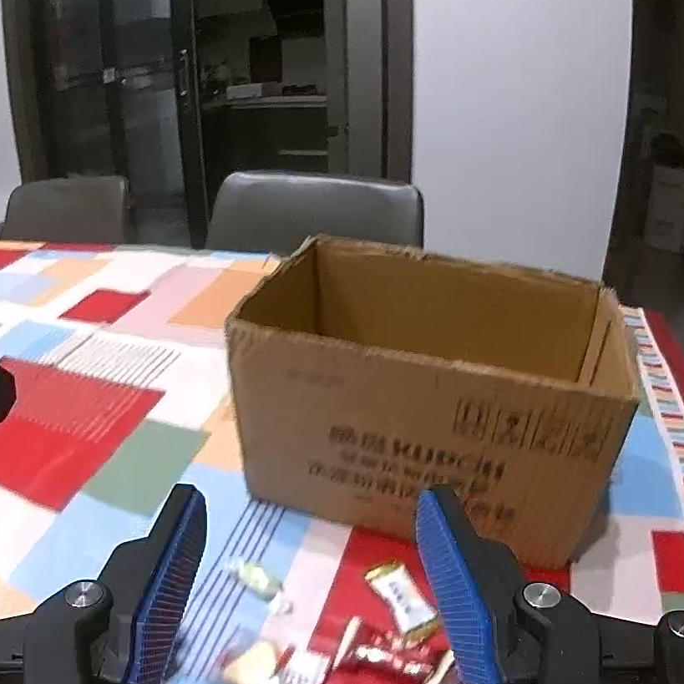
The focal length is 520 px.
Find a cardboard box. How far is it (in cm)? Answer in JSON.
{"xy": [438, 433], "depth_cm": 26.8}
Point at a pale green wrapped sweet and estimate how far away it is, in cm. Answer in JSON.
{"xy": [256, 577], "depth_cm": 30.3}
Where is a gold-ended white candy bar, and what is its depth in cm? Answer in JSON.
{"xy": [401, 596], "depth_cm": 28.6}
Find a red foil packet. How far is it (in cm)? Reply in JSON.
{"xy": [392, 655], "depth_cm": 24.6}
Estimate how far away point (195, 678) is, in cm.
24.9
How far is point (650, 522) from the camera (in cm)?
32.2
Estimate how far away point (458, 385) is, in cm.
24.7
